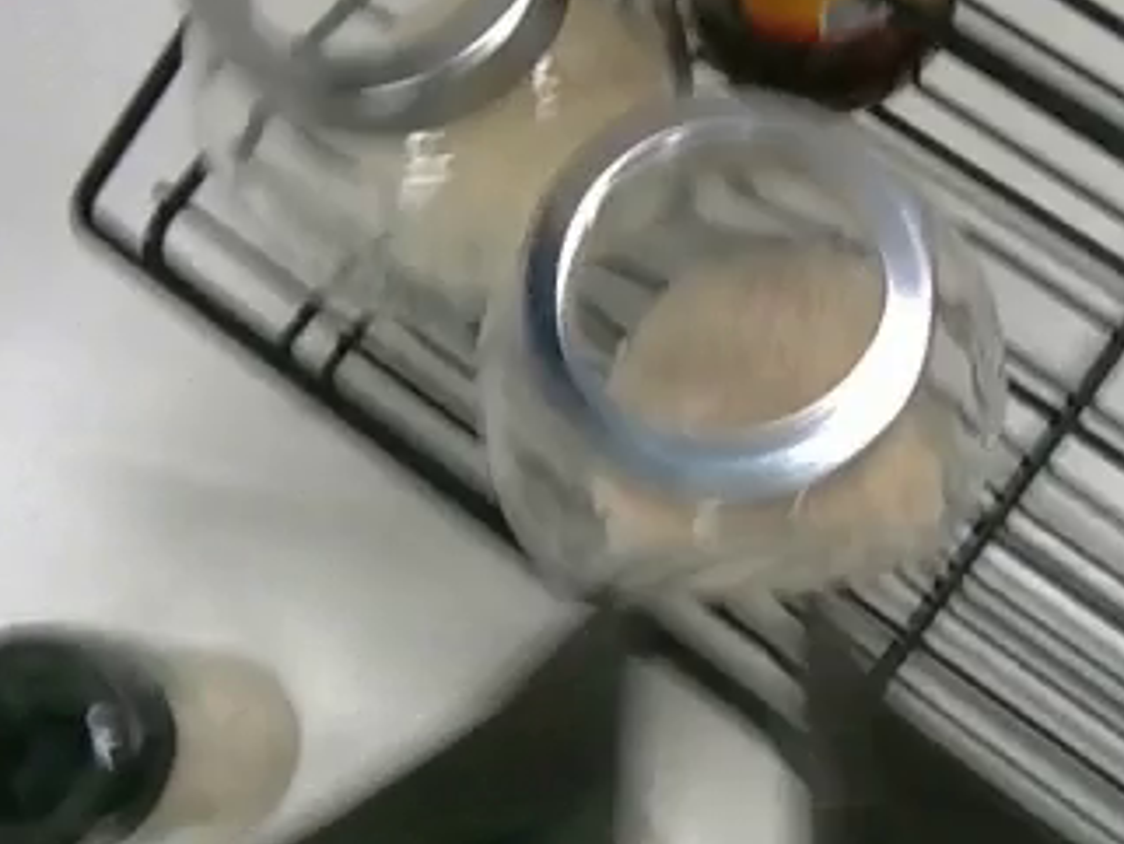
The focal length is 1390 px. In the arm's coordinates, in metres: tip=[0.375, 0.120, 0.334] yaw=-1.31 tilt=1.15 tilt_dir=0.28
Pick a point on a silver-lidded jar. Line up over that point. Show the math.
Silver-lidded jar: pixel (421, 5)
Spot straight below the gripper: (807, 768)
Offset right in the picture ~ -0.057 m
Offset up in the picture ~ 0.118 m
Picture right, in the arm's axes = (cos(yaw), sin(yaw)) = (cos(-1.31), sin(-1.31)) = (0.258, -0.966)
Picture up, in the arm's axes = (-sin(yaw), cos(yaw)) = (0.966, 0.258)
Move = offset right * picture right + offset up * picture up = -0.057 * (0.258, -0.966) + 0.118 * (0.966, 0.258) = (0.099, 0.086) m
Target = tip + move = (0.375, 0.120) + (0.099, 0.086) = (0.474, 0.206) m
Distance to move = sqrt(0.099**2 + 0.086**2) = 0.131 m
Already lined up (within 0.02 m)? 0.131 >= 0.02, so no
